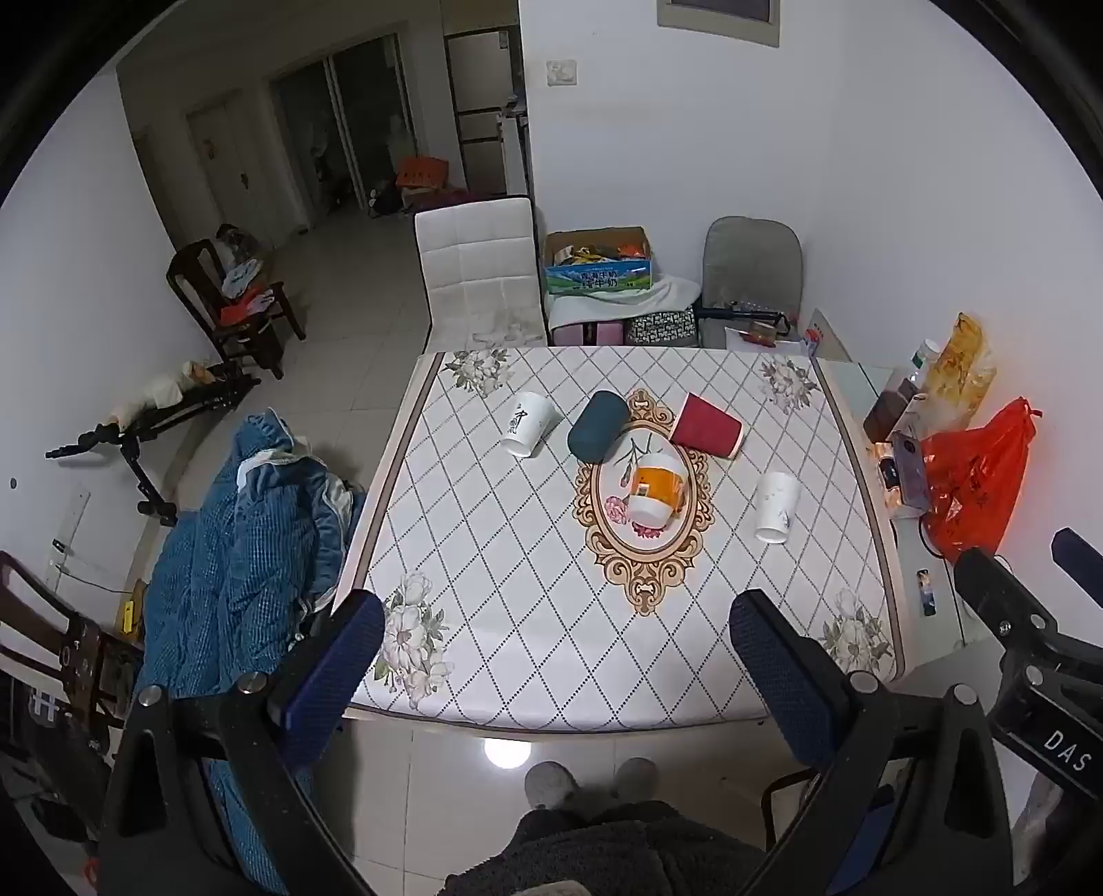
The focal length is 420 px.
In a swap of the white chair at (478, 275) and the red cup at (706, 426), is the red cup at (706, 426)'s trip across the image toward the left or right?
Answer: left
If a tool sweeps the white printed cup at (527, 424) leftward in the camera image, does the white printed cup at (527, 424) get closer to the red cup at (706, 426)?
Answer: no
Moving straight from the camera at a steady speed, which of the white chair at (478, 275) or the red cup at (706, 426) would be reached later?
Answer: the white chair
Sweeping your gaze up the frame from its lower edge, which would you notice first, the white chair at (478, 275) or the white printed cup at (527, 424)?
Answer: the white printed cup
